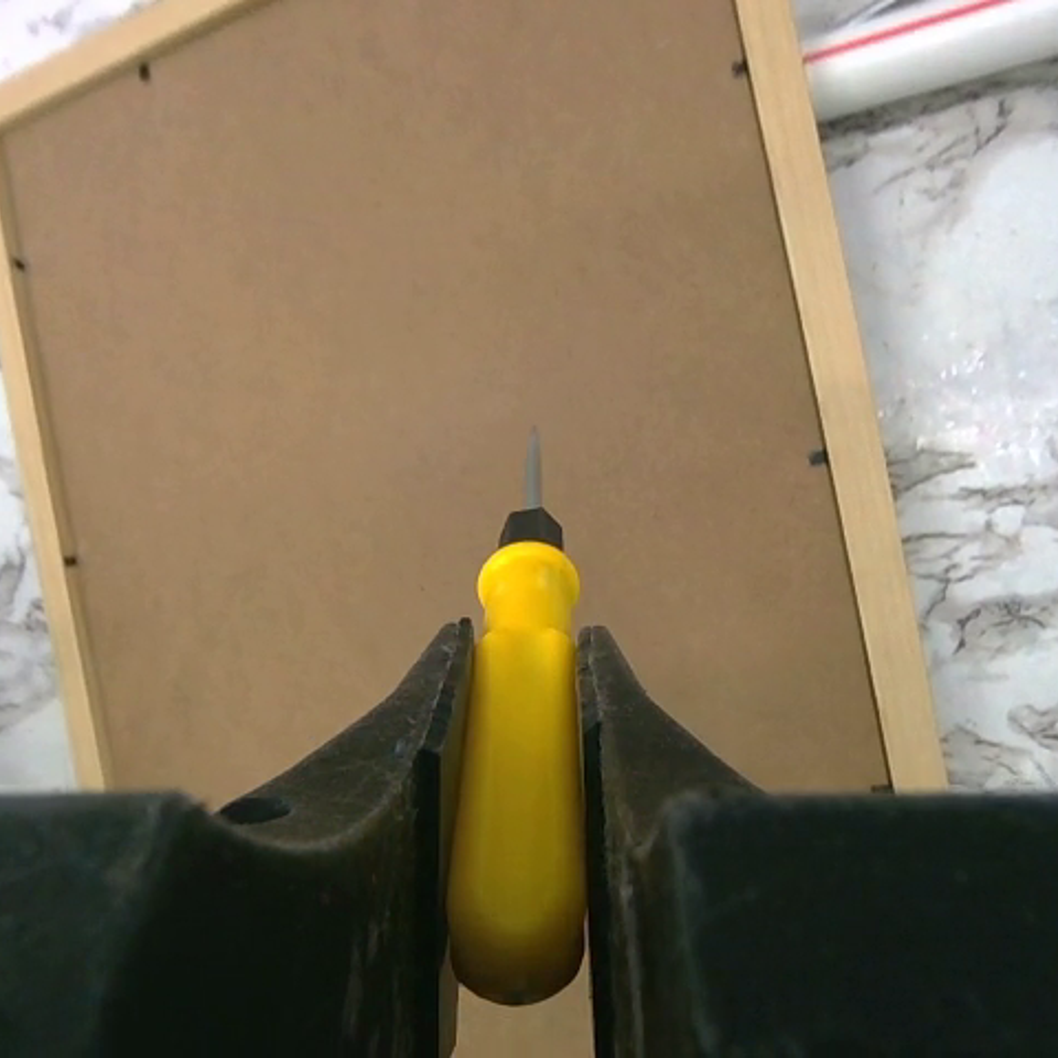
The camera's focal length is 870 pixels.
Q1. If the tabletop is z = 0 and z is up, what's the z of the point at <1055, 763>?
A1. 0.0 centimetres

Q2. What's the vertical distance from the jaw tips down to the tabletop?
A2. 15.8 centimetres

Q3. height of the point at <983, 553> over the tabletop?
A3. 0.0 centimetres

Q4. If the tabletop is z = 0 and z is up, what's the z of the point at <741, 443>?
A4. 2.7 centimetres

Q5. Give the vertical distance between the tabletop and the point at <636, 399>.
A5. 2.8 centimetres

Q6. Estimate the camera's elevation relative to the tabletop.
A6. 29.7 centimetres

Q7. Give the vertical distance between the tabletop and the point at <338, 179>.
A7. 3.6 centimetres

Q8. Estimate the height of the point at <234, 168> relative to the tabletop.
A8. 3.7 centimetres

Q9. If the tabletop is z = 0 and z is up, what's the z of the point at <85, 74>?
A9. 4.6 centimetres

